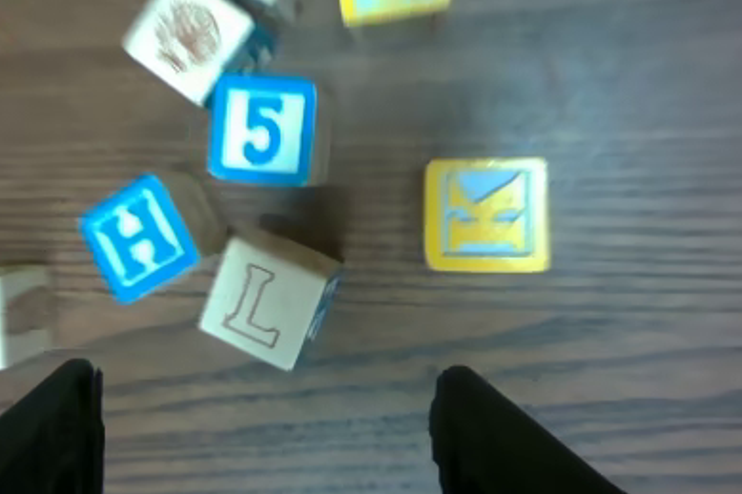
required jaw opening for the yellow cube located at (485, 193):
3.0 cm
